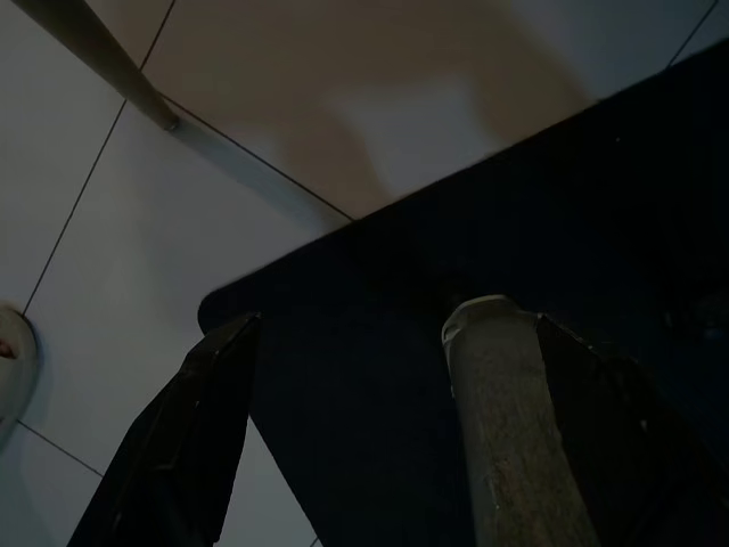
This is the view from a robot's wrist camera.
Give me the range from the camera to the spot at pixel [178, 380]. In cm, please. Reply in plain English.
Around 7.9cm.
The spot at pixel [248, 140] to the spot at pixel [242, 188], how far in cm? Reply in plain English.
The distance is about 5.8cm.
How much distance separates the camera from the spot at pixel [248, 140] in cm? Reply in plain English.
Looks like 54.3cm.
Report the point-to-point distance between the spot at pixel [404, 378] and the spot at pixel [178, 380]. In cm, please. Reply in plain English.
My estimate is 51.7cm.
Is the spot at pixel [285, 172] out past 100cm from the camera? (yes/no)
No.
